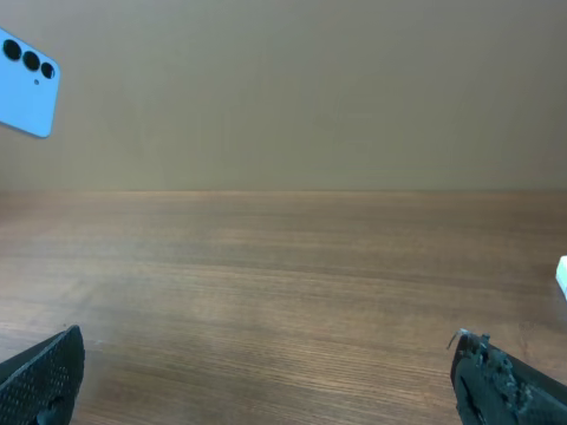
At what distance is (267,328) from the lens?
14.60 inches

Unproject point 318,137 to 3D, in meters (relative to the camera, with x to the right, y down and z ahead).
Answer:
(0.055, -0.120, 0.616)

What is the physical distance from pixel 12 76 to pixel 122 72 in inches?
16.13

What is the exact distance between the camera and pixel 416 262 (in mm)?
442

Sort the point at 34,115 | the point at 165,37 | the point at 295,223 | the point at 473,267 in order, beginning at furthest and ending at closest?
the point at 165,37 > the point at 295,223 > the point at 473,267 > the point at 34,115

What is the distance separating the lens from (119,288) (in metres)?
0.459

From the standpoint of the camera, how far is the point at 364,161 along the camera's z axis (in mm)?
615

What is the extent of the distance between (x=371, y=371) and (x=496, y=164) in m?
0.399

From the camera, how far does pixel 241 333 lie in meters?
0.368

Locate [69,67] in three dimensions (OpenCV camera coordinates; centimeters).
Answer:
(-39.0, -26.3, 67.7)

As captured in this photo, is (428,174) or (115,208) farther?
(115,208)

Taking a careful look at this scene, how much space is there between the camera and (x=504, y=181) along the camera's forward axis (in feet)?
1.879

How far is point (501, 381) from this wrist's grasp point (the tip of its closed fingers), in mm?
50

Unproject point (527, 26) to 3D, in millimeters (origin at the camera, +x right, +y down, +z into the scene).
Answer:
(302, -231, 482)

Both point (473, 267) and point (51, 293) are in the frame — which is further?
point (51, 293)

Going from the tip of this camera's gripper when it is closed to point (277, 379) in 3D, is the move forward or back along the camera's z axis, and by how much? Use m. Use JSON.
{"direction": "forward", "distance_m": 0.220}

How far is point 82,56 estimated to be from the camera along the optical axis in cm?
65.9

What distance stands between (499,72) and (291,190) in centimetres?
34.7

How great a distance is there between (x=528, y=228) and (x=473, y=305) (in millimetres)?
177

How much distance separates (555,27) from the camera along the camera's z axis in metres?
0.475

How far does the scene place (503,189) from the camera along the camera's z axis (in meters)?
0.578

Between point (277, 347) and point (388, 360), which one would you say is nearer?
point (388, 360)

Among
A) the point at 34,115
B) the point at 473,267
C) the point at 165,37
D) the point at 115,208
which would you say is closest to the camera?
the point at 34,115

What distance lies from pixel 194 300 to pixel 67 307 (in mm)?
153

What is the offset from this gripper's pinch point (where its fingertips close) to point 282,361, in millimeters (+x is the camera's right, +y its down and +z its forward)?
(3, 95, 237)

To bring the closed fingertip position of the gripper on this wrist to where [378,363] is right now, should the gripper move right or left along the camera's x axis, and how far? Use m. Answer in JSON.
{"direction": "right", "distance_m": 0.082}

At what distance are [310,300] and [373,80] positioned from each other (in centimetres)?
33.7
